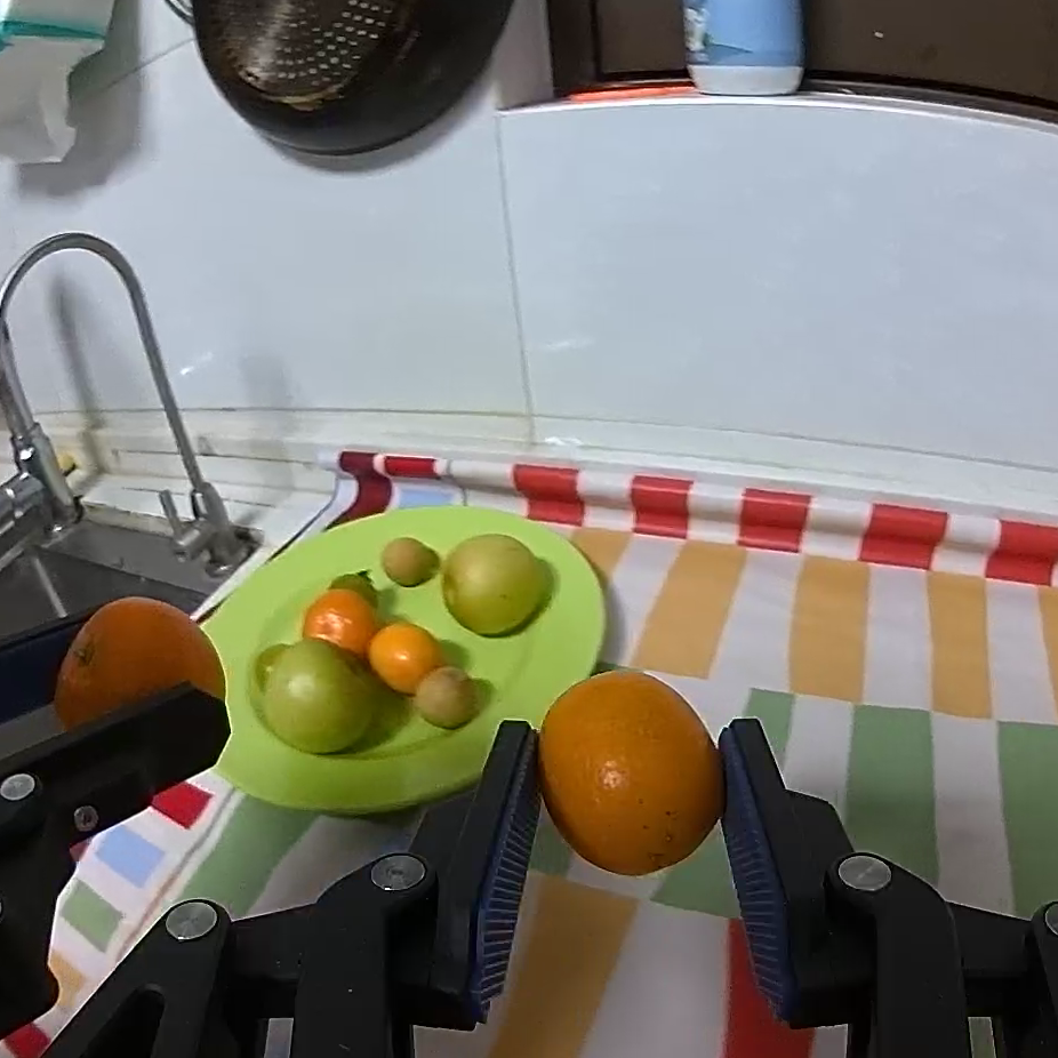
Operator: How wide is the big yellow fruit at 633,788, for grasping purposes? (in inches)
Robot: Close to 1.1 in.
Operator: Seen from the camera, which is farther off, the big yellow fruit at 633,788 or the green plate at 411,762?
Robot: The green plate is further away.
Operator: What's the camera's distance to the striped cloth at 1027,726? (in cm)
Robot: 28.0 cm from the camera.
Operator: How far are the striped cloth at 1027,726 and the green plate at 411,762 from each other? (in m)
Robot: Around 0.274 m.
